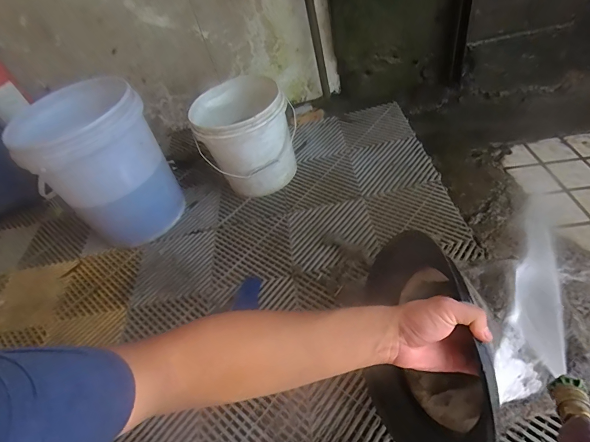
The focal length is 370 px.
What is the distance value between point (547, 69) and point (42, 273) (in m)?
1.75

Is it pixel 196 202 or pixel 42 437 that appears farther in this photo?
pixel 196 202

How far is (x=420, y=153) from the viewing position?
40.77 inches

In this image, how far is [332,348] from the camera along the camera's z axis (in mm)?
374

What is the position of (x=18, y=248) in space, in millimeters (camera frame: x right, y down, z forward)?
(-864, 87, 1148)

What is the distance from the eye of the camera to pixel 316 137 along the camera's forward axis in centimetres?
118.3

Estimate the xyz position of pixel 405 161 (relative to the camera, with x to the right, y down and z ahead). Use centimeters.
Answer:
(30.7, -16.7, 102.2)

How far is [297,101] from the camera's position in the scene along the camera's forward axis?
4.459 ft

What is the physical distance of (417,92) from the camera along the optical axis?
4.156 feet

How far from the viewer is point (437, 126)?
1.16 m

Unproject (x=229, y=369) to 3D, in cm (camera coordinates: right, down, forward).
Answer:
(-6.1, 13.9, 34.2)

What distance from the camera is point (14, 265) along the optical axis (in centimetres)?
113.0

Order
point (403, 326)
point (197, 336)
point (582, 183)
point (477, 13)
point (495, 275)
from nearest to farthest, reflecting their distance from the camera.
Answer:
point (197, 336) → point (403, 326) → point (495, 275) → point (582, 183) → point (477, 13)

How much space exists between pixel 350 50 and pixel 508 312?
3.412 ft

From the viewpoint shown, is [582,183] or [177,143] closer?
[582,183]

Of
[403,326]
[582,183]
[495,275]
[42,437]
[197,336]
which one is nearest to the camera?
[42,437]

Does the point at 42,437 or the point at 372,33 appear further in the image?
the point at 372,33

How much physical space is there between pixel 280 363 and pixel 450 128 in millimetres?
1043

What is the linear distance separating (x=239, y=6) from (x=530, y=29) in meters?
0.94

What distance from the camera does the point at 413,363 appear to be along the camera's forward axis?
39.8 centimetres

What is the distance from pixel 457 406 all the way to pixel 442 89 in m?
1.07

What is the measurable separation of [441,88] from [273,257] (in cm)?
86.2

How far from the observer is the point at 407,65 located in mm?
1249
